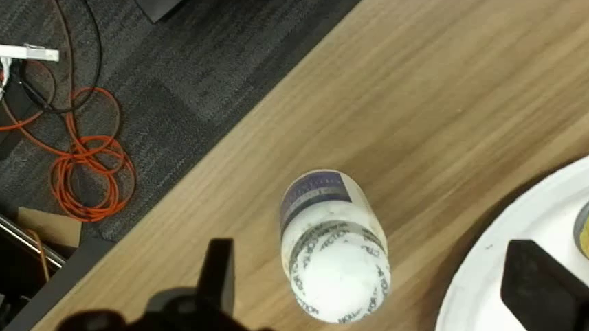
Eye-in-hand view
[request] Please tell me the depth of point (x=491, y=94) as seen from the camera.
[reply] 263 millimetres
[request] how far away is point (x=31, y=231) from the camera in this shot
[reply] 1324 millimetres
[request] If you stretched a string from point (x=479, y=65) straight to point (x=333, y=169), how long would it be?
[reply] 89 millimetres
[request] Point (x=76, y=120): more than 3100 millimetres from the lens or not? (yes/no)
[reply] no
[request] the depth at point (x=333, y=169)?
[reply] 271 millimetres
